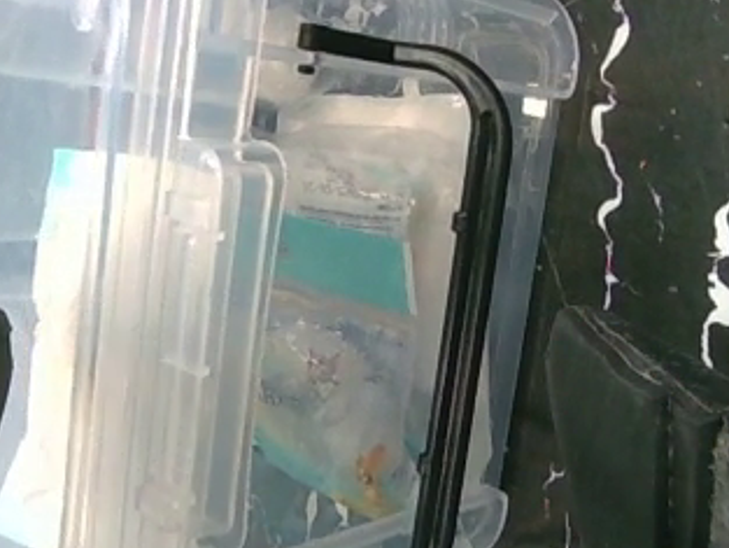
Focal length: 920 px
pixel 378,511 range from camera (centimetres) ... 23.7
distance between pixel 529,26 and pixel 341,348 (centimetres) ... 9.3
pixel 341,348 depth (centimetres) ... 23.5
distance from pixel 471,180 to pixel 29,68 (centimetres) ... 8.3
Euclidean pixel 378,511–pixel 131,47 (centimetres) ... 14.2
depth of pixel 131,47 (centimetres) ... 13.9
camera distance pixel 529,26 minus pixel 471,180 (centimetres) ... 5.6
